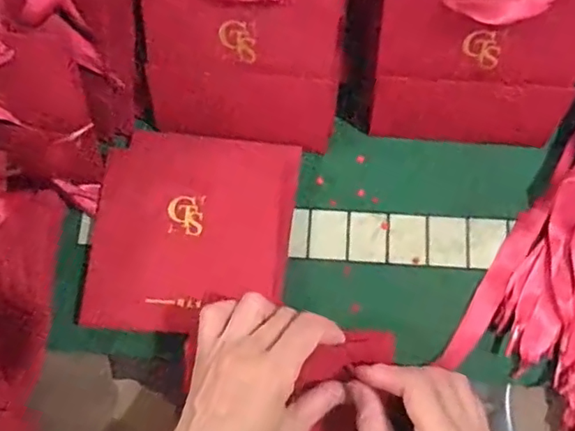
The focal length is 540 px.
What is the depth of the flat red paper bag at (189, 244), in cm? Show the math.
Edge pixels: (92, 231), (290, 231)
Physical span ~ 15.4 cm
Span in the image = 290 - 92 = 198 px
Depth = focal length * physical span / span in the image = 540 * 15.4 / 198 = 42.0 cm
